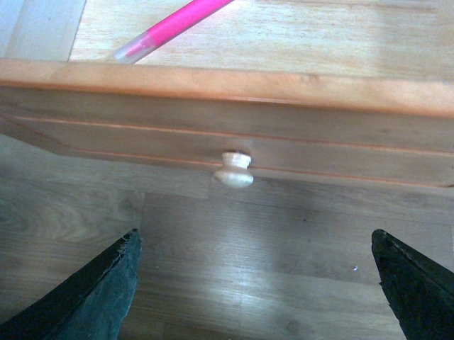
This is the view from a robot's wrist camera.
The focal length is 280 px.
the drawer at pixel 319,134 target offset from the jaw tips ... right 3.5 cm, up 2.0 cm and forward 4.6 cm
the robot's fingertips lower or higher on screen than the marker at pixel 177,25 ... lower
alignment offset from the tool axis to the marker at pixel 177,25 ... left 5.1 cm and up 6.0 cm
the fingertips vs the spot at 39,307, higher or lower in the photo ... higher
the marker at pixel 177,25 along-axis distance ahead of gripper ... 19.6 cm
